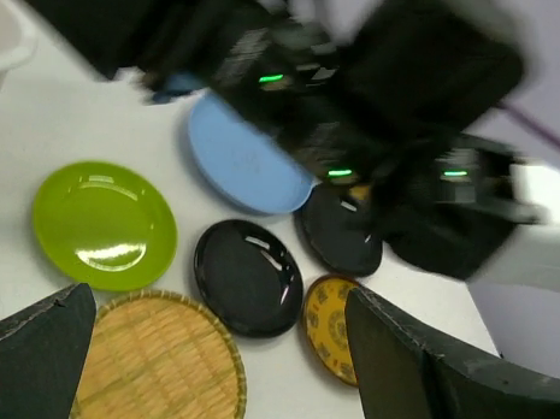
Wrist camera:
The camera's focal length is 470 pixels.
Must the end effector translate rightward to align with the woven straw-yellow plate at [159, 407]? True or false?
false
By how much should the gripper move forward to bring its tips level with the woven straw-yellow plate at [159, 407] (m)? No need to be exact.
0.08 m
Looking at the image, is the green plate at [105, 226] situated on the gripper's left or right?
left
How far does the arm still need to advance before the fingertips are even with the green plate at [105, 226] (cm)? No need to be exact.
24 cm
